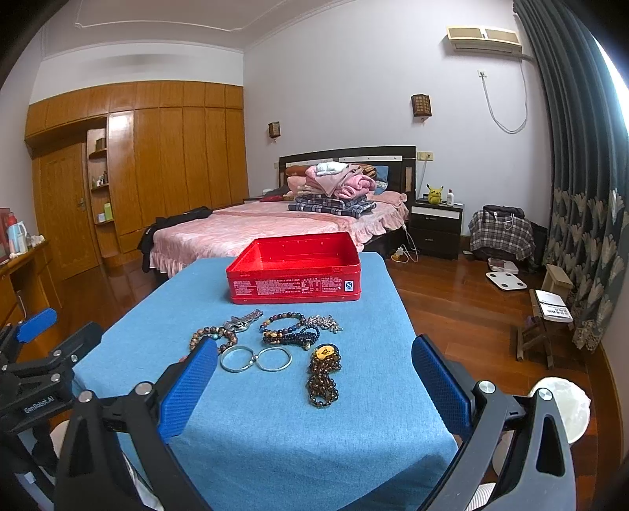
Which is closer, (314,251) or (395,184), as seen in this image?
(314,251)

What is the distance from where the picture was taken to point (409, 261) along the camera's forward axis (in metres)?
1.972

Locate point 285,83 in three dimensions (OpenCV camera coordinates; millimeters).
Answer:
(-427, -2691, 2743)

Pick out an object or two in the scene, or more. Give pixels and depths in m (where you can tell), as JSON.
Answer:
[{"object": "dark bead strand", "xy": [323, 377]}, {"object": "red tin", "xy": [295, 271], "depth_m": 0.413}, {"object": "multicolour bead bracelet", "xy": [282, 321]}]

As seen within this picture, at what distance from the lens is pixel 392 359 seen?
0.281 meters

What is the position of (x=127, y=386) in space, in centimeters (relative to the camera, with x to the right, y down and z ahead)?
(-25.7, 16.3, 22.6)

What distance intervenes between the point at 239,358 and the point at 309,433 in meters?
0.151

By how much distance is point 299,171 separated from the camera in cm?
207.7

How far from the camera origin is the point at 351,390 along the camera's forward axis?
24.4cm

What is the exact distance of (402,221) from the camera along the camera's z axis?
2.106 m

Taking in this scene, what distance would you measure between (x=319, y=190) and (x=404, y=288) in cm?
89.9

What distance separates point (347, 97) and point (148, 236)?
260.5 cm

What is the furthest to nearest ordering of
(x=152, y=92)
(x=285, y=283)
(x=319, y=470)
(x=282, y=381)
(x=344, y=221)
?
1. (x=152, y=92)
2. (x=344, y=221)
3. (x=285, y=283)
4. (x=282, y=381)
5. (x=319, y=470)

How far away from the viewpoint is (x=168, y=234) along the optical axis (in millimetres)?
1460

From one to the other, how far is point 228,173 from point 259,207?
1.860 m

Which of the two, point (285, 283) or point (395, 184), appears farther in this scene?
point (395, 184)

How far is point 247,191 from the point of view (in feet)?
12.892

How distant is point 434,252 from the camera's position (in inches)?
78.73
